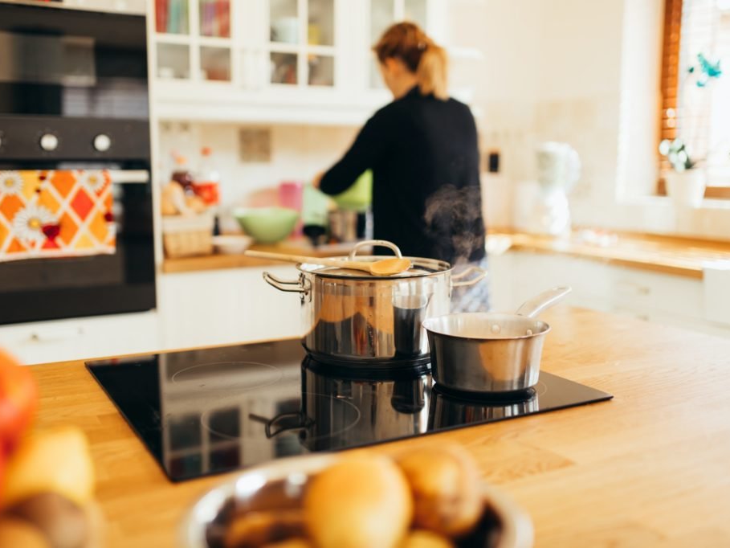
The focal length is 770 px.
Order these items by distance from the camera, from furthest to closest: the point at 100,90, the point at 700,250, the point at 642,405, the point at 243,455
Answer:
the point at 700,250 → the point at 100,90 → the point at 642,405 → the point at 243,455

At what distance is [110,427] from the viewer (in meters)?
0.87

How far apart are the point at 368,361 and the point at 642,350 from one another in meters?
0.50

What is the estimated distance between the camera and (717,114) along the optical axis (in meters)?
3.01

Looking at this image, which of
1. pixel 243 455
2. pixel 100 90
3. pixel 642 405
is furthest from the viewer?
pixel 100 90

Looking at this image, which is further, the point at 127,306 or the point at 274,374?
the point at 127,306

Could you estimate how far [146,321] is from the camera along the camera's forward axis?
2435 mm

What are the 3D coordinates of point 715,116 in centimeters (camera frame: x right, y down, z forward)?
(137, -62, 302)

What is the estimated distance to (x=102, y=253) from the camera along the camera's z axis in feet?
7.60

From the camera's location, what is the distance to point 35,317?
2261 millimetres

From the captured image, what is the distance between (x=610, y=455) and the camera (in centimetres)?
81

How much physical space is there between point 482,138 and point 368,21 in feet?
3.18

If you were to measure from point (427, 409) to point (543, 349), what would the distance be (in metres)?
0.43

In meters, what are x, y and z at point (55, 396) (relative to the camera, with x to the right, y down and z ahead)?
(-0.40, 0.16, 0.99)

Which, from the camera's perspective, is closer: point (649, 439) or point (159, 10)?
point (649, 439)

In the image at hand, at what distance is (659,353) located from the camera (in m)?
1.25

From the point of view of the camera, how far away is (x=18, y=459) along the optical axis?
1.55 feet

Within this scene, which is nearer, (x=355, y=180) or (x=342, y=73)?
(x=355, y=180)

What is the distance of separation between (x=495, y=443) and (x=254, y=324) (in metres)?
1.89

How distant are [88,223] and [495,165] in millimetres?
1974

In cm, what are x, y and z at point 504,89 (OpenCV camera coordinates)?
(66, -87, 363)

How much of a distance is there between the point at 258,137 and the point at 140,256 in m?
0.97

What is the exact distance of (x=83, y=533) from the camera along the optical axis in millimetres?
458
